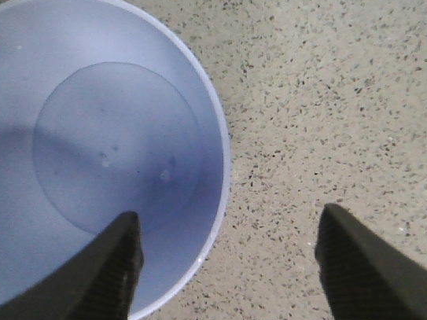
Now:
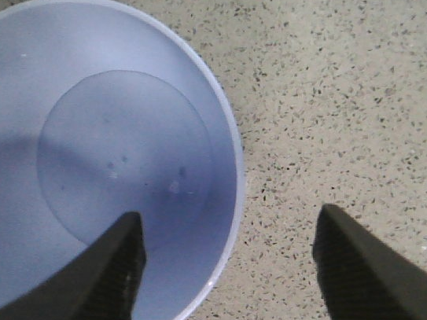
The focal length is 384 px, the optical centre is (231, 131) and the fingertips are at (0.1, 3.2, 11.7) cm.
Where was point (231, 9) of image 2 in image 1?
[219, 4]
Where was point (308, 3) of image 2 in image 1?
out of view
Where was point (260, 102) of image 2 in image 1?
[247, 93]
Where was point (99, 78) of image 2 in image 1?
[93, 69]
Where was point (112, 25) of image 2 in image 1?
[105, 18]
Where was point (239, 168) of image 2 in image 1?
[226, 157]
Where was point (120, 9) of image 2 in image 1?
[112, 3]
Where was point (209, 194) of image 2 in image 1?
[199, 181]
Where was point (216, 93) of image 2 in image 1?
[205, 84]
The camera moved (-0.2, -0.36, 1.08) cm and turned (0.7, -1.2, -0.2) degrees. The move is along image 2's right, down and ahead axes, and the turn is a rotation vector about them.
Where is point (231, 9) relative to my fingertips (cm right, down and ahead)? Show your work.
Same point in image 1: (219, 4)
Lens distortion: small
Without the rotation = (219, 4) rotated by (-0.7, 1.2, 0.2) degrees = (228, 9)
Disparity in x = 228 - 231 = -3 px, too small to triangulate
Depth by eye ≈ 22.1 cm
Right of the camera = (x - centre x) * depth / focal length = (231 - 231) * 22.1 / 384 = 0.0 cm
Down from the camera = (y - centre y) * depth / focal length = (9 - 131) * 22.1 / 384 = -7.0 cm
Offset = (right, down, depth) - fingertips = (0.0, -7.0, 22.1) - (0.1, 3.2, 11.7) = (-0.1, -10.2, 10.4) cm
Would the fingertips close on that exact spot? no
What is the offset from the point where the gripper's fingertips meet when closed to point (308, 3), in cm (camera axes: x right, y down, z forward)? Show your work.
Same point in image 1: out of view, so can't triangulate
Depth by eye ≈ 21.6 cm
Right of the camera = (x - centre x) * depth / focal length = (308 - 231) * 21.6 / 384 = 4.3 cm
Down from the camera = (y - centre y) * depth / focal length = (3 - 131) * 21.6 / 384 = -7.2 cm
Offset = (right, down, depth) - fingertips = (4.3, -7.2, 21.6) - (0.1, 3.2, 11.7) = (4.2, -10.4, 9.9) cm
Would the fingertips close on that exact spot? no
